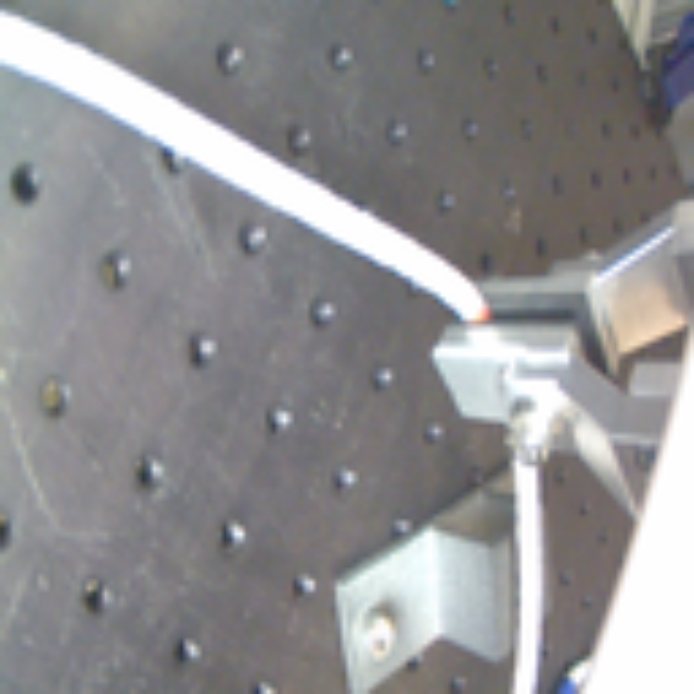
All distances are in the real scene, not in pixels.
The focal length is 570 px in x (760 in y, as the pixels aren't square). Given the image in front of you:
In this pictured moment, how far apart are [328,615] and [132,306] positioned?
0.080 meters

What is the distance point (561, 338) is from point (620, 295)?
22 millimetres

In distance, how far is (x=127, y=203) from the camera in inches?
4.62

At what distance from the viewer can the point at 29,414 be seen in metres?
0.105

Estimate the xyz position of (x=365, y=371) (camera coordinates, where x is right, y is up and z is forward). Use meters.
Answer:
(0.007, -0.005, 0.156)

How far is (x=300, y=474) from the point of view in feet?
0.471

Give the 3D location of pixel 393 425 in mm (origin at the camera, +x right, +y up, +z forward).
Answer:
(15, -17, 162)

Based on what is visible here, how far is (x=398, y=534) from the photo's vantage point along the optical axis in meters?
0.166

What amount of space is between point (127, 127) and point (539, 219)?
15.2 centimetres

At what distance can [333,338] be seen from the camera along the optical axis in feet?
0.490

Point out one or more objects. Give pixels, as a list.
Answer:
- cable (257, 187)

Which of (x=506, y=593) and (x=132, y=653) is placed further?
(x=506, y=593)

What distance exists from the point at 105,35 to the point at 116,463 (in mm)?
71

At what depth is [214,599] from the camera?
0.129 meters

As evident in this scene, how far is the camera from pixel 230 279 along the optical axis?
0.434ft

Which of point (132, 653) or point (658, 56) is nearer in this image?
point (132, 653)

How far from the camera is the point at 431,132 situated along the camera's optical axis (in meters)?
0.172

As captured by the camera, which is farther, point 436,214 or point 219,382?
point 436,214
